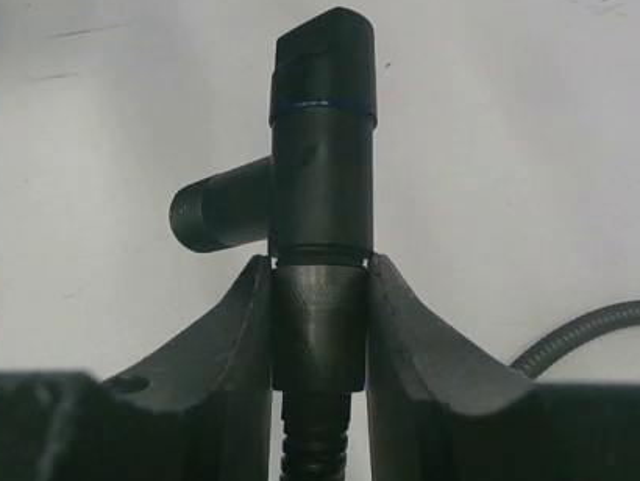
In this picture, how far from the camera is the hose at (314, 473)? 12.9cm
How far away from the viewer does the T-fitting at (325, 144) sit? 13.4cm
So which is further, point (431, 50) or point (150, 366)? Point (431, 50)
